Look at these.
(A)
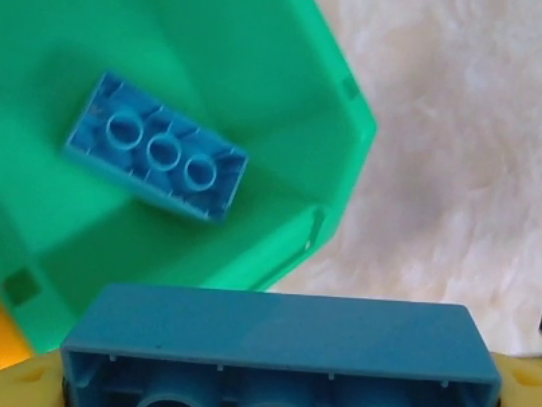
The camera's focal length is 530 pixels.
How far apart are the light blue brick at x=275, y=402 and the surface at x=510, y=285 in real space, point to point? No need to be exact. 301 millimetres
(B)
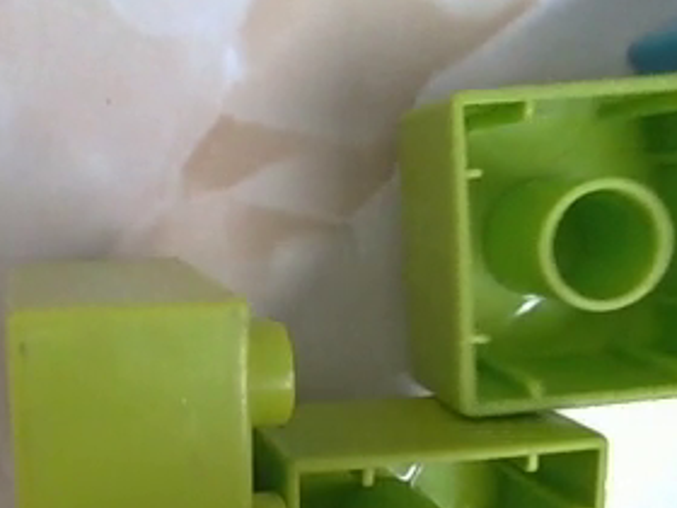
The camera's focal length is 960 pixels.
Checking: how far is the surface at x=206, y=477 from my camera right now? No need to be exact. 74 millimetres
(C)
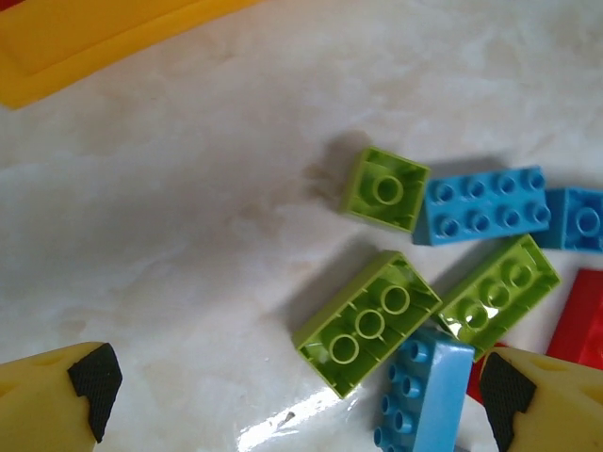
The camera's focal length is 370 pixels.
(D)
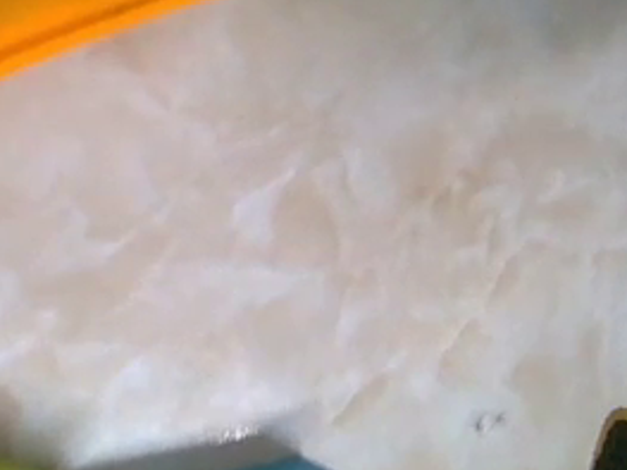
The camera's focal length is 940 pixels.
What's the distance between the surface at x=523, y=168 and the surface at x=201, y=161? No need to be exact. 113 millimetres
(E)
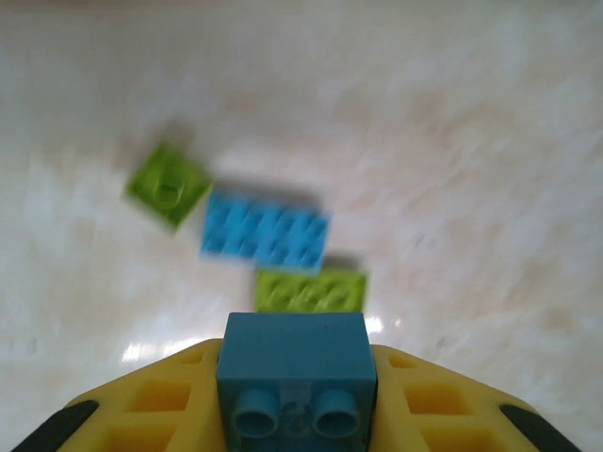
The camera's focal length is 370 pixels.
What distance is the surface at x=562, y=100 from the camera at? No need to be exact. 226 millimetres
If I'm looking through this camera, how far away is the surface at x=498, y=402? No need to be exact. 64 millimetres
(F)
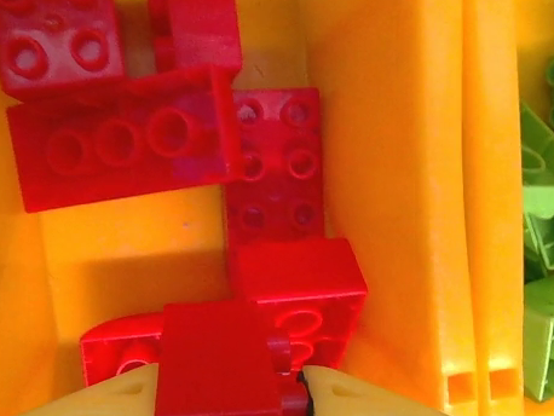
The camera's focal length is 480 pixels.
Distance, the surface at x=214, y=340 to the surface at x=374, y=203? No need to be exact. 60 millimetres
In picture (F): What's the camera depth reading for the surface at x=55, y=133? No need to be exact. 132 millimetres
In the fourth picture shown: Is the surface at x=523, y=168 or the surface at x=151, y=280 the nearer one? the surface at x=151, y=280
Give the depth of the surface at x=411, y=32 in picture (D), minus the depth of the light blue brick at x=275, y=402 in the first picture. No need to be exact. 195 millimetres
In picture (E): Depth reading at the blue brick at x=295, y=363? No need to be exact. 76 millimetres
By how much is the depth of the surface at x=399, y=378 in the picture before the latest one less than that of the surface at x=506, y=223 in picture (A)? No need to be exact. 266 millimetres
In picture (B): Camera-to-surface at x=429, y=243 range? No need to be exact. 108 millimetres
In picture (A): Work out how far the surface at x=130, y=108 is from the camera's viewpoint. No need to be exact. 190 millimetres
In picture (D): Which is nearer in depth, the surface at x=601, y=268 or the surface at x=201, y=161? the surface at x=201, y=161
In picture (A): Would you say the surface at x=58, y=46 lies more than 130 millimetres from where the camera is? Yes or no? yes
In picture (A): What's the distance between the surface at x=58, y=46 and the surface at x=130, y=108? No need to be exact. 39 millimetres
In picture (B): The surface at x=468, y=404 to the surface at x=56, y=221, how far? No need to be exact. 51 millimetres
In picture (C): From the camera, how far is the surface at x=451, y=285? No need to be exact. 195 millimetres
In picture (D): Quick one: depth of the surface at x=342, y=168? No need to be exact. 262 millimetres
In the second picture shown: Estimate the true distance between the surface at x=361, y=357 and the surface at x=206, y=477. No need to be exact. 47 millimetres
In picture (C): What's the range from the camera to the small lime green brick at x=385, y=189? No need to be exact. 174 millimetres
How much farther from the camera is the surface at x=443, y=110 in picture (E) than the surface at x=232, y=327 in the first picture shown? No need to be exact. 133 millimetres
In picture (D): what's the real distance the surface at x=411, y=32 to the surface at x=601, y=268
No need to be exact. 107 millimetres
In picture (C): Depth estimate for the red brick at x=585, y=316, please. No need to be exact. 191 millimetres
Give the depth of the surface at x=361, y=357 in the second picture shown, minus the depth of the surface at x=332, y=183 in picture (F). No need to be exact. -32 millimetres
